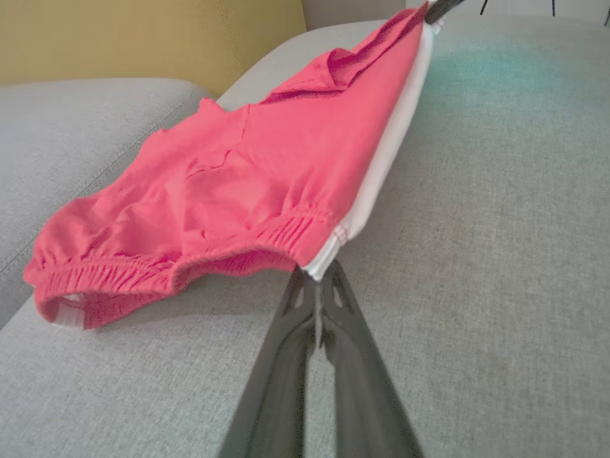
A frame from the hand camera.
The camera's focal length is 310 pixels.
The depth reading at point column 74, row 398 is 16.4cm.
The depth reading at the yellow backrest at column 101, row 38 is 65.8cm.
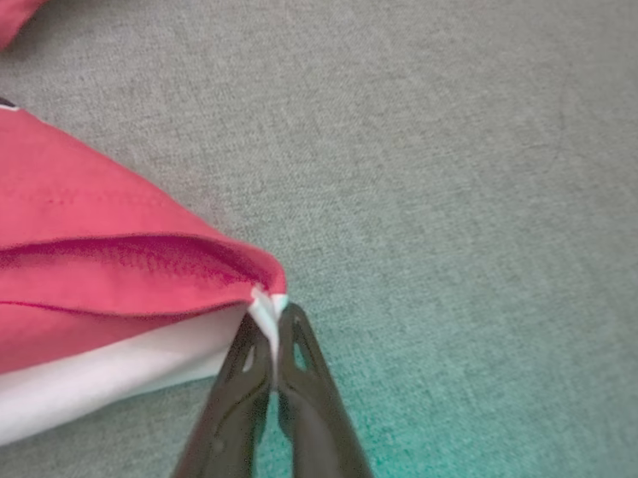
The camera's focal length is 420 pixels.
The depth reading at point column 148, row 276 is 9.6cm.
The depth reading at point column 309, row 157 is 13.1cm.
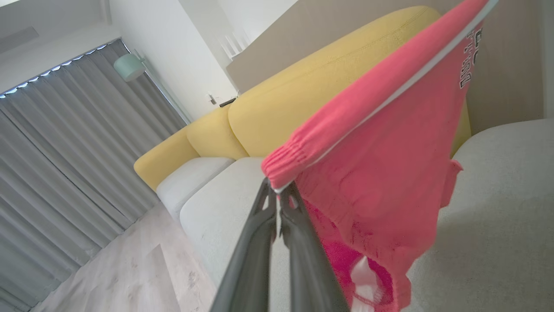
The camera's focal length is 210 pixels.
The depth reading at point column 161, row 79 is 258.1cm.
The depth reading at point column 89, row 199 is 249.8cm.
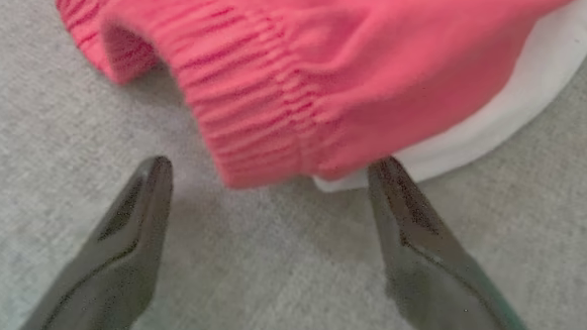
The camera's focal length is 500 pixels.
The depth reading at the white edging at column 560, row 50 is 14.8cm.
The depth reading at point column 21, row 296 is 9.2cm.
